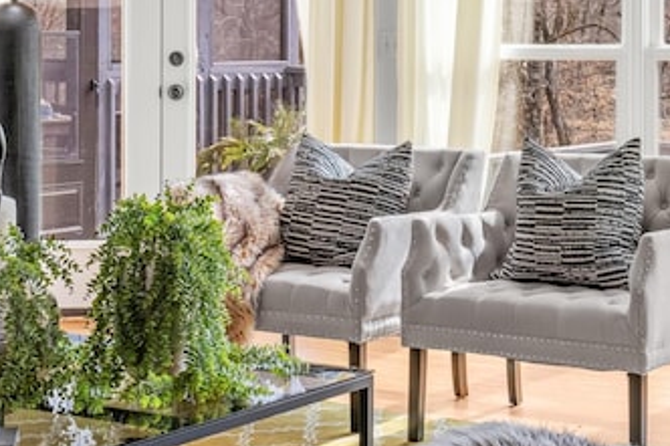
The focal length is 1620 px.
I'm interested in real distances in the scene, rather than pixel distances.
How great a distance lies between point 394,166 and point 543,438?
217 centimetres

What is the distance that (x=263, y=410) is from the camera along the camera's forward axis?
3.48 metres

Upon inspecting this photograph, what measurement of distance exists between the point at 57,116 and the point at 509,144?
1953 millimetres

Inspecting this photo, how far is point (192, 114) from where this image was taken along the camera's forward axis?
7.09 meters

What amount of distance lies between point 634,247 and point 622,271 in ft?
0.31

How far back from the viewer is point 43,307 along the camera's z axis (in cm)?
341

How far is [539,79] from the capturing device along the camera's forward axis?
21.7ft

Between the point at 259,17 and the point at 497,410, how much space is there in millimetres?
2526

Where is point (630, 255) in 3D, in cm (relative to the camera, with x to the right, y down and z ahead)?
(85, 9, 467)

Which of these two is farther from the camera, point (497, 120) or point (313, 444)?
point (497, 120)

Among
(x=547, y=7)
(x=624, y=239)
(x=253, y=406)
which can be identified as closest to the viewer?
(x=253, y=406)

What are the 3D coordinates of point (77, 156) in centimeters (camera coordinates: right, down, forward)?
(-112, -29, 709)

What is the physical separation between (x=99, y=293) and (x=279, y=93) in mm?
3645

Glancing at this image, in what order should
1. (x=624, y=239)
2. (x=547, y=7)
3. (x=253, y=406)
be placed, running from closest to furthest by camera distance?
(x=253, y=406) → (x=624, y=239) → (x=547, y=7)

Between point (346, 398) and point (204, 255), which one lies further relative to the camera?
point (346, 398)

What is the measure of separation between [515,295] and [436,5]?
90.1 inches

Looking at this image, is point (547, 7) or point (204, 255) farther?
point (547, 7)

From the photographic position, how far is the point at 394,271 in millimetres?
4902

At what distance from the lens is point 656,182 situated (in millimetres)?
4907

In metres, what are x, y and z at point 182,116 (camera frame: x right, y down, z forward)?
(-0.66, -0.47, 7.08)

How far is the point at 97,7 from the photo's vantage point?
23.2ft

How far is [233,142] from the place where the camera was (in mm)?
7053

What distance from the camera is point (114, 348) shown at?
3524mm
